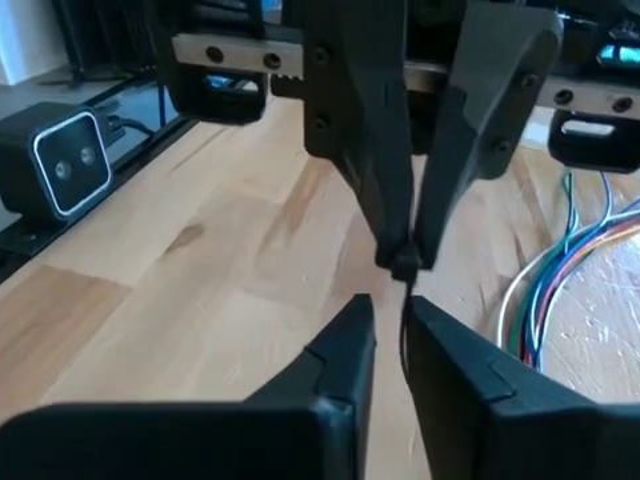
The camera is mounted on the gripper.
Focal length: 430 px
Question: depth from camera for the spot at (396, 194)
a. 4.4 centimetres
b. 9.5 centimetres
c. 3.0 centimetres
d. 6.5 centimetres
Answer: b

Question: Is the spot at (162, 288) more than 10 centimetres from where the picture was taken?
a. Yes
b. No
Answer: a

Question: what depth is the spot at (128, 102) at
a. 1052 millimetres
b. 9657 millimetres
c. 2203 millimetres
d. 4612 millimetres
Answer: c

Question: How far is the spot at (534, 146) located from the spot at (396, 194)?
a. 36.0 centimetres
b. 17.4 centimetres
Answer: a

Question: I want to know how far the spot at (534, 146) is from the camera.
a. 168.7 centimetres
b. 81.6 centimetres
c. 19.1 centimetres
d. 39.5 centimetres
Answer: d

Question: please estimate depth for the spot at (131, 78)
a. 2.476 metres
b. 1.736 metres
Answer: a

